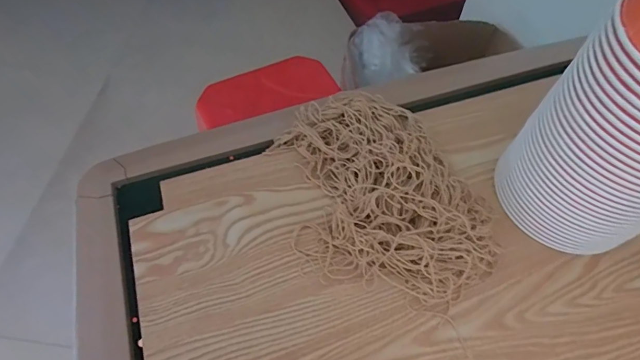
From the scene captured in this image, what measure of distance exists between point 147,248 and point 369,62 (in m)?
0.649

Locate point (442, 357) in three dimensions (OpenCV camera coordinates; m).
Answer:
(0.122, 0.176, 0.394)

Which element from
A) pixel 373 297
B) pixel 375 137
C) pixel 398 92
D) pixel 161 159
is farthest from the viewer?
pixel 398 92

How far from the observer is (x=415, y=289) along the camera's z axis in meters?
0.424

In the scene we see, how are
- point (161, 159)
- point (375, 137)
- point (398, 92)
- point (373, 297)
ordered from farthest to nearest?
point (398, 92) → point (161, 159) → point (375, 137) → point (373, 297)

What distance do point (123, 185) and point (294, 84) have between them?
467mm

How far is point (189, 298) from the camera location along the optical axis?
0.418 m

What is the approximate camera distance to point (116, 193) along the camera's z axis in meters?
0.489

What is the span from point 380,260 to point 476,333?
0.122 meters

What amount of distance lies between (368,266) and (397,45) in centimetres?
65.6

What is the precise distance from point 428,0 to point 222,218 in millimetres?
1818

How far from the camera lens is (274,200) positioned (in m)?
0.479

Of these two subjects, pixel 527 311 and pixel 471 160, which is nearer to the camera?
pixel 527 311

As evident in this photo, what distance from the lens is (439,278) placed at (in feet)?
1.323

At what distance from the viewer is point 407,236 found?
40.8 cm

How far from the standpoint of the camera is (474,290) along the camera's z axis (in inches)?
16.84

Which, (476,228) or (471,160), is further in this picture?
(471,160)

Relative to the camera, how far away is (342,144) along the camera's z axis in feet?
1.562

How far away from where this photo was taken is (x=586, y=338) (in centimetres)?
40.8

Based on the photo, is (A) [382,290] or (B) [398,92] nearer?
(A) [382,290]

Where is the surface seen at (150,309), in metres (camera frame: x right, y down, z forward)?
(-0.175, 0.134, 0.409)

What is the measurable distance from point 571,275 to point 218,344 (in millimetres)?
389

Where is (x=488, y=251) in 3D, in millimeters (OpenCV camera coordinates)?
(179, 76, 422)
